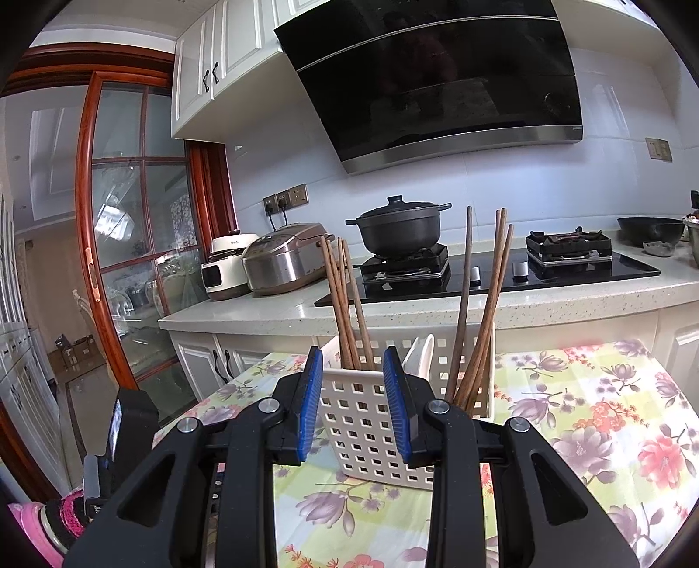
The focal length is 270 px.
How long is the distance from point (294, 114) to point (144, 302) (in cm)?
112.6

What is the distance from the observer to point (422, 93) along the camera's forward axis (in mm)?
659

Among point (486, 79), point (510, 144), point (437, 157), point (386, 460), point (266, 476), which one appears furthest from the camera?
point (437, 157)

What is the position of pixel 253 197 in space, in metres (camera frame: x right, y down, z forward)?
(-0.504, -0.472, 1.272)

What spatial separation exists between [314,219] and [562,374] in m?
1.074

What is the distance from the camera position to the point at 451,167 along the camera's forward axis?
34.08 inches

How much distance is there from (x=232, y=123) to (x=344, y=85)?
0.694m

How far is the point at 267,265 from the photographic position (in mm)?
834

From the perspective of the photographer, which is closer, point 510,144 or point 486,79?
point 486,79

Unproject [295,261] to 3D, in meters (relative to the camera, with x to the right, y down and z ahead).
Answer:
(-0.180, -0.090, 0.855)

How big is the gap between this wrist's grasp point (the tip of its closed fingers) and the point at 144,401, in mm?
157

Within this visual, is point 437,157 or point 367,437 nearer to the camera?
point 367,437

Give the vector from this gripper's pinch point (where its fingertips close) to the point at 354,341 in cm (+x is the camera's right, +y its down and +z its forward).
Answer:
(0.2, 1.4, 13.1)

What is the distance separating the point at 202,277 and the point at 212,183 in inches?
25.00

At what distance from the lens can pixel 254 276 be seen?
0.866 metres

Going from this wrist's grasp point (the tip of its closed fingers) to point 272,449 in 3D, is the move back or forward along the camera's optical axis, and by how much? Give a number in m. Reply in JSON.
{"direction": "back", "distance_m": 0.061}

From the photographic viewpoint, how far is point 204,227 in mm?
1270

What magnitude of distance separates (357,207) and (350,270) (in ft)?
2.731

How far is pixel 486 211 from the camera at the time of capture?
0.859 metres

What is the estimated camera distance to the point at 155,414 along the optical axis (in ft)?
0.455

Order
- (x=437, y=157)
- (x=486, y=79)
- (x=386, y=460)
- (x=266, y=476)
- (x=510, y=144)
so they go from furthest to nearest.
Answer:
(x=437, y=157) > (x=510, y=144) > (x=486, y=79) > (x=386, y=460) > (x=266, y=476)

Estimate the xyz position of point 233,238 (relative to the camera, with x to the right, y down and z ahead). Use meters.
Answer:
(-0.474, -0.202, 1.000)

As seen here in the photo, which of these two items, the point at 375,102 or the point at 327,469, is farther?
the point at 375,102

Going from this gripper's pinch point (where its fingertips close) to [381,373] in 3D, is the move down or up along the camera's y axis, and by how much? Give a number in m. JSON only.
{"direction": "down", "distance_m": 0.021}

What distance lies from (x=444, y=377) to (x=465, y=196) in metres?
0.825

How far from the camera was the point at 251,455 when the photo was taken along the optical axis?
6.0 cm

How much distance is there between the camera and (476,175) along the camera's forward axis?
2.742 ft
